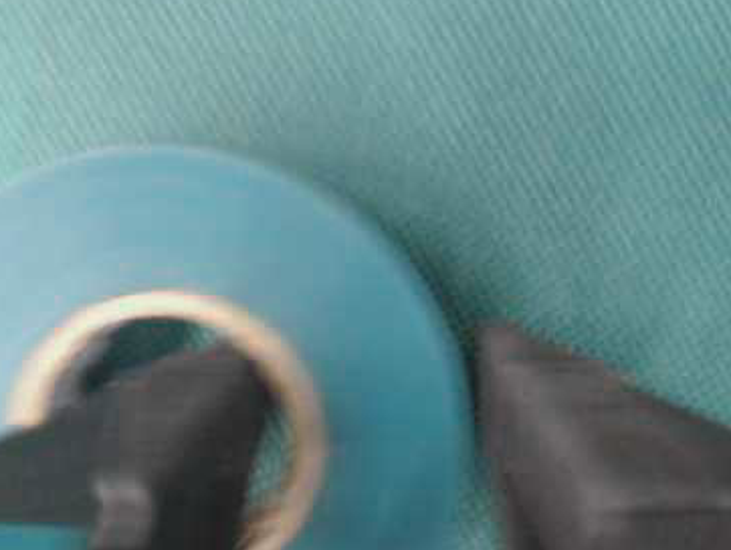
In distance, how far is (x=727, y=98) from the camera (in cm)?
16.9

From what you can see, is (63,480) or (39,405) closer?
(63,480)

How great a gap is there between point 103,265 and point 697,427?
7.9cm

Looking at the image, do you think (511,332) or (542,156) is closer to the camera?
(511,332)

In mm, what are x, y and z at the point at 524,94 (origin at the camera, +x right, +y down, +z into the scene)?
(21, -23, 171)

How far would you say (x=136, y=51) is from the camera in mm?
173

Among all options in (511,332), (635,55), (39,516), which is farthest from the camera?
(635,55)

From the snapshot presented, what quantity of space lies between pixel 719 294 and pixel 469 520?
0.146 feet

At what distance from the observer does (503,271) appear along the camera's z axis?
0.172 m

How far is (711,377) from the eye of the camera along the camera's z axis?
0.171 meters

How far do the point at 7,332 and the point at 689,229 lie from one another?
8.7cm

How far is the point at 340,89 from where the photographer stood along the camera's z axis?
0.172m

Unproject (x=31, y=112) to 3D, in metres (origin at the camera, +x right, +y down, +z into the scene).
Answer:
(-0.044, -0.021, 0.174)

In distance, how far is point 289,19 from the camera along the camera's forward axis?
172 mm

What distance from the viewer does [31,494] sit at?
0.305ft

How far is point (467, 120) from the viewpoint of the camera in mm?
171

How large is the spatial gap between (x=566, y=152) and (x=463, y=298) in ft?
0.076

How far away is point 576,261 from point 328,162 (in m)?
0.035

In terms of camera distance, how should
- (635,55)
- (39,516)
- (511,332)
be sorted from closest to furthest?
(39,516), (511,332), (635,55)

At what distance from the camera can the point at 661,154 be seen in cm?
17.0

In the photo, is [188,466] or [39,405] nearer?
[188,466]

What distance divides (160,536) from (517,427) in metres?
0.043

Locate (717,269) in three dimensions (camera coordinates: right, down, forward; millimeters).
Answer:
(46, -1, 171)
